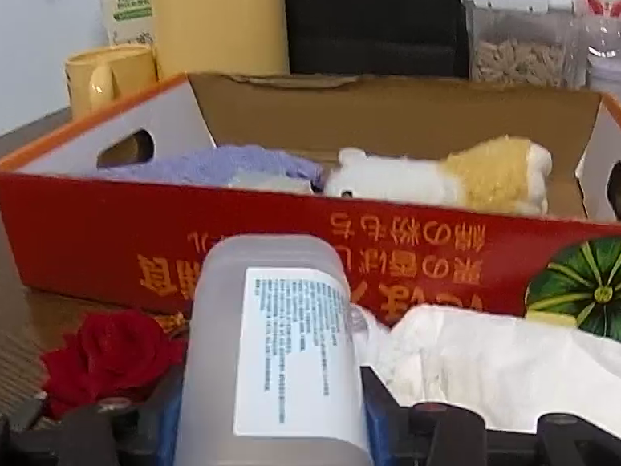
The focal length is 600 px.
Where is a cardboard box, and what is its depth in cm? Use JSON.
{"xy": [613, 261], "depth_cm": 19.4}
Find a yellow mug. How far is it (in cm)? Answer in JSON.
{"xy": [100, 77], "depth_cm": 53.5}
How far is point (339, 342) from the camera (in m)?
0.121
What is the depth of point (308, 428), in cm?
9.8
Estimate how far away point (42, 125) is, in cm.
64.7
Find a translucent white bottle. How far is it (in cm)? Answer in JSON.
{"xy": [273, 443], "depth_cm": 9.6}
